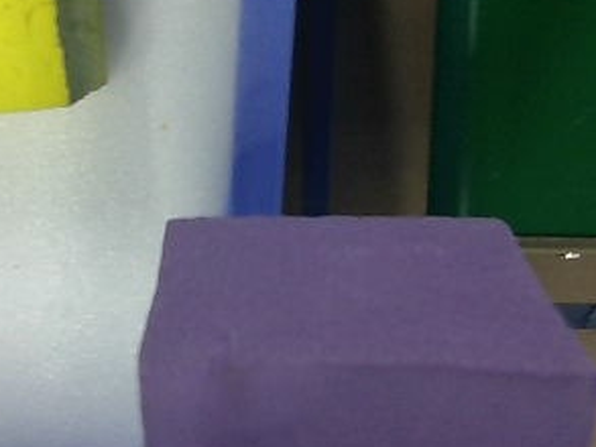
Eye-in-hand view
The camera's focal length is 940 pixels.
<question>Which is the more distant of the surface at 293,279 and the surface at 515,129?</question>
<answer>The surface at 515,129</answer>
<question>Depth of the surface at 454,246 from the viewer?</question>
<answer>154 millimeters</answer>
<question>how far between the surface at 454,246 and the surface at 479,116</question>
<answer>132 millimeters</answer>
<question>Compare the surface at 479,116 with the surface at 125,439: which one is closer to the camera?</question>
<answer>The surface at 479,116</answer>
